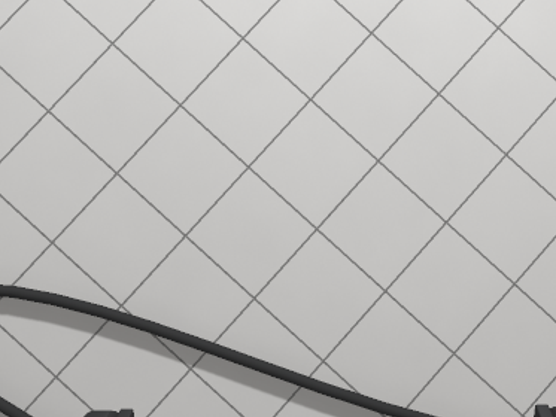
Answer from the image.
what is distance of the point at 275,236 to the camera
9.6 inches.

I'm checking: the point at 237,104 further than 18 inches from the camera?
No.

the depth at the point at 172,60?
9.6 inches.

